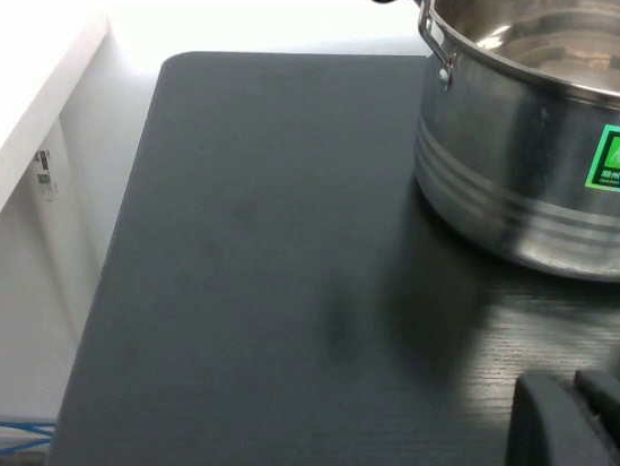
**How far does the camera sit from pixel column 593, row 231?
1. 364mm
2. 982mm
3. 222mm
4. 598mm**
1

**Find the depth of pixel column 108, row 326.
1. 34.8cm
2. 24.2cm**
1

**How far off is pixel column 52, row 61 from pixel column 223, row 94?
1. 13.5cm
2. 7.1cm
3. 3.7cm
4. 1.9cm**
1

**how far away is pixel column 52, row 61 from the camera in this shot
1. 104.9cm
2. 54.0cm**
2

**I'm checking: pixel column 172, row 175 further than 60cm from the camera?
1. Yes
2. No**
2

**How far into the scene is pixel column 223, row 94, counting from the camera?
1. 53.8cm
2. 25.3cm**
1

